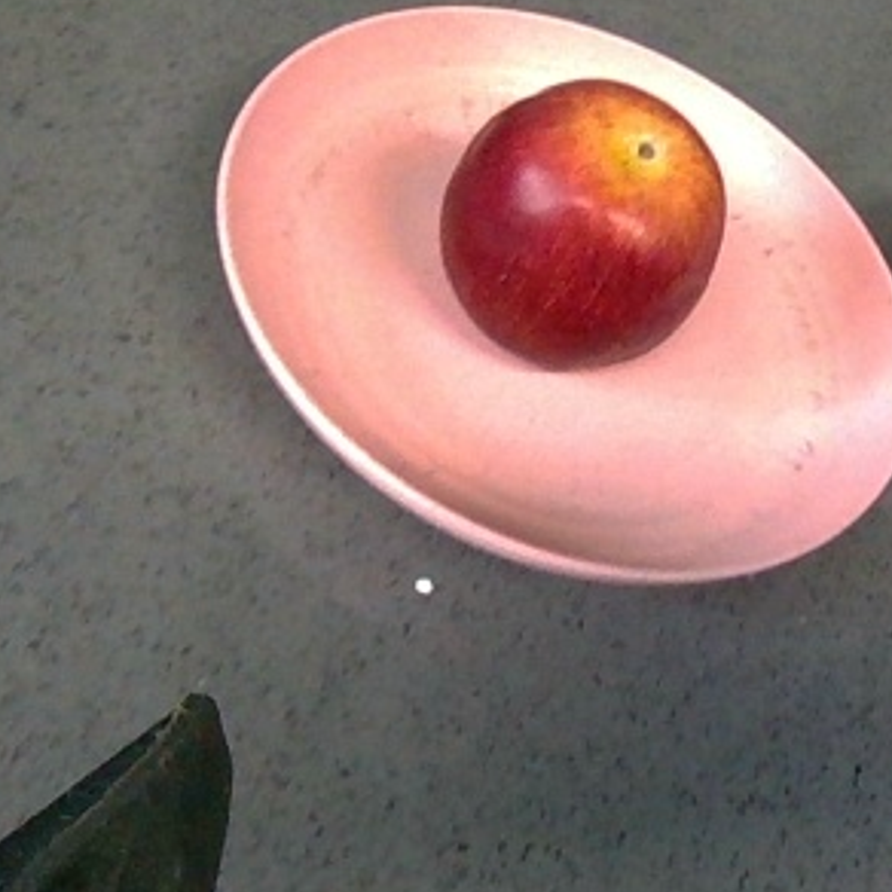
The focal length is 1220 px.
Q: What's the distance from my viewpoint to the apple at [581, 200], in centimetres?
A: 31.9cm
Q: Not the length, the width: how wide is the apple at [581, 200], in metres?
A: 0.077m
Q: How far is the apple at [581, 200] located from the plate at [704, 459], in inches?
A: 3.6in
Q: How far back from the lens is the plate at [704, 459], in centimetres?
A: 37.0cm
